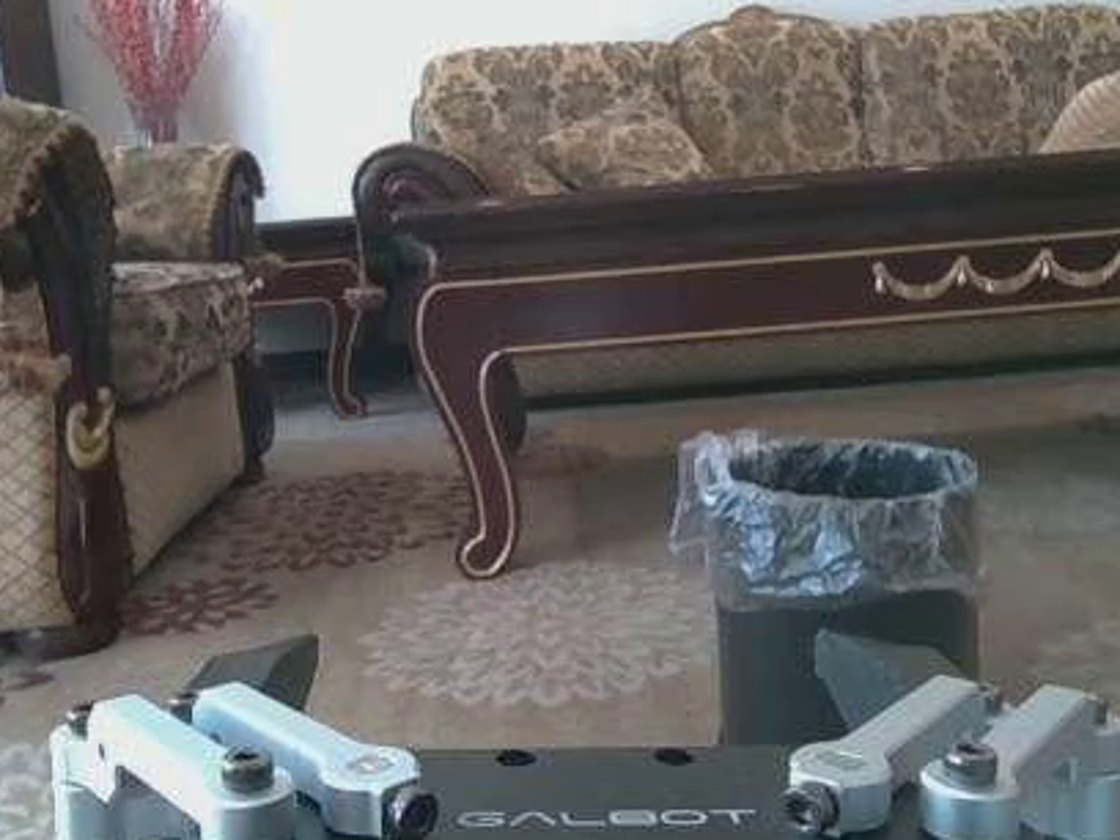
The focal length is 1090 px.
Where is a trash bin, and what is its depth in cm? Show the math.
Position in the image: (849, 536)
Opposite edges: (713, 588), (976, 584)
Size in the image = √((976 − 713)² + (588 − 584)²) = 263 px
True size ≈ 19.7 cm
Depth = focal length × true size ÷ size in the image = 1090 × 19.7 ÷ 263 = 81.6 cm
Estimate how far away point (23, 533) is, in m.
1.256
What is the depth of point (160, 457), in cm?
160.3
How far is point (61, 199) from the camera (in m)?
1.253
